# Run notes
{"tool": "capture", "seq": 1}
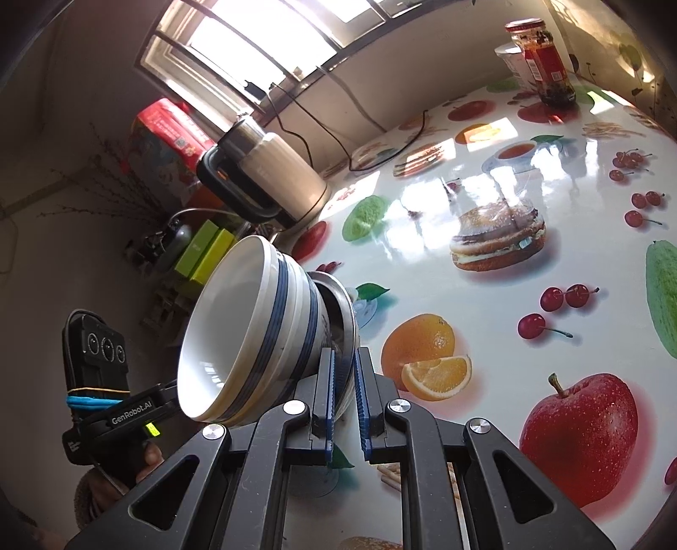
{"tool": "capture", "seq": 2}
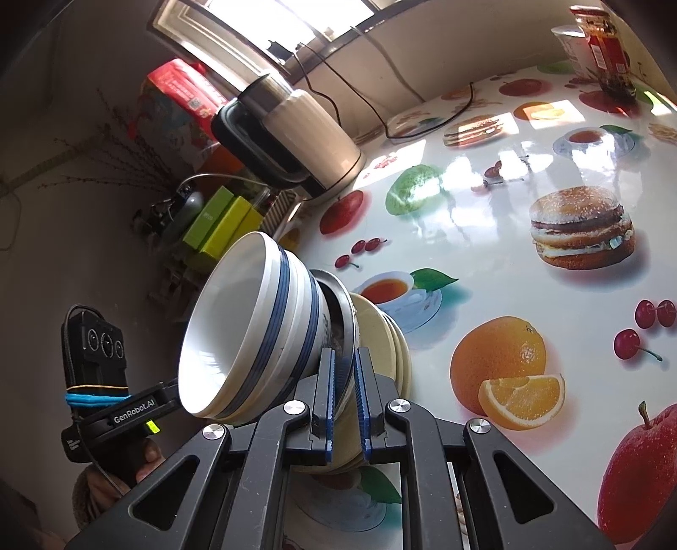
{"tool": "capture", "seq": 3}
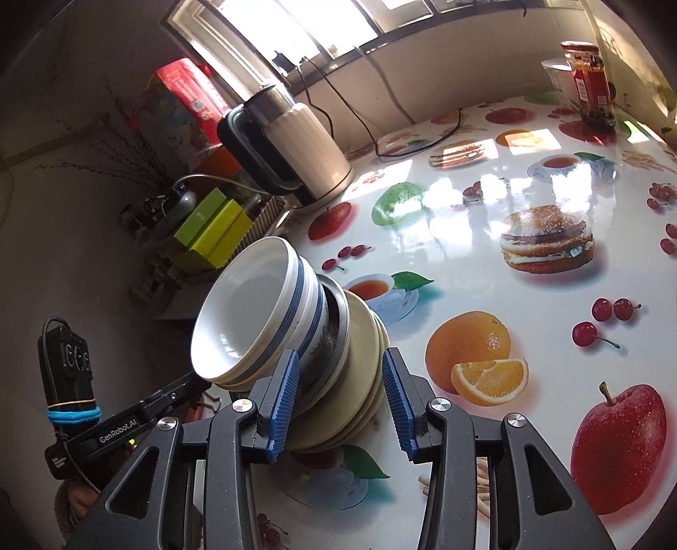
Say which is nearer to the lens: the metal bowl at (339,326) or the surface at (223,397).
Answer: the metal bowl at (339,326)
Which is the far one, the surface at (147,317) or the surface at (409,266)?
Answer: the surface at (147,317)
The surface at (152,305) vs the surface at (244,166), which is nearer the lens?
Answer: the surface at (244,166)
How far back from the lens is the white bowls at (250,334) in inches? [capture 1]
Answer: 3.7 inches
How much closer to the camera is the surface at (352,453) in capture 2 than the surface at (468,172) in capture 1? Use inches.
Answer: 5.1 inches
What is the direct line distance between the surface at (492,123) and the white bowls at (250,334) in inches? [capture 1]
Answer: 16.5 inches
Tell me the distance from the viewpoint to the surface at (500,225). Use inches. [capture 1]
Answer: 7.8 inches
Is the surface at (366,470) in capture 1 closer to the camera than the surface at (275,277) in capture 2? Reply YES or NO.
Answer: NO
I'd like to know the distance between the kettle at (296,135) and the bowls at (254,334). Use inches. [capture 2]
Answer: 14.0 inches
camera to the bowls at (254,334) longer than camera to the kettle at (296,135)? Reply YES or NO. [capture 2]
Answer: NO
